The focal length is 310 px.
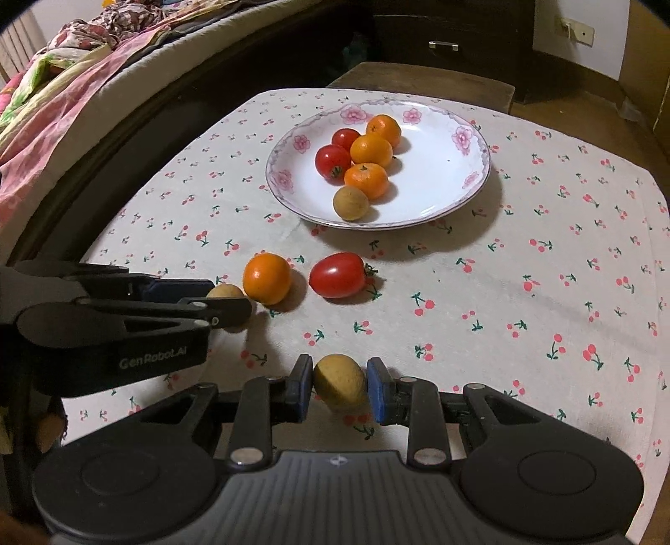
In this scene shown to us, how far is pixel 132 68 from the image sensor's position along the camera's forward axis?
0.938 ft

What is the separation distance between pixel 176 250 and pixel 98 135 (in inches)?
9.61

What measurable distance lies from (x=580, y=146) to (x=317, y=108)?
12.88 inches

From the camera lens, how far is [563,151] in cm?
24.1

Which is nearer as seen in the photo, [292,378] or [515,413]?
[515,413]

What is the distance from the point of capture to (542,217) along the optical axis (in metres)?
0.211

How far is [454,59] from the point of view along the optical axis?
73.8 centimetres

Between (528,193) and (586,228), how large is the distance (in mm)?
61

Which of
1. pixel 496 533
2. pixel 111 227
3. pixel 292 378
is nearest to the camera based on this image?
pixel 496 533

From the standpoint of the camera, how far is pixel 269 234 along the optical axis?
253 mm

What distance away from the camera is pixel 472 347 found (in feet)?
0.577

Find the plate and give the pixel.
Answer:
[440,201]

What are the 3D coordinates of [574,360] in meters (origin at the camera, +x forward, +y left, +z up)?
(0.154, -0.152, -0.044)

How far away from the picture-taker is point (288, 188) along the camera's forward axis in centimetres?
24.5

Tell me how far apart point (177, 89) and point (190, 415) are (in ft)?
1.699

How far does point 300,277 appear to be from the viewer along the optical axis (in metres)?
0.225

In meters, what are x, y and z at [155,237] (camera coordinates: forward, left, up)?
(0.282, 0.189, 0.056)

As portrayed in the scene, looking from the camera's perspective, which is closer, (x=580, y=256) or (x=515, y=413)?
(x=515, y=413)
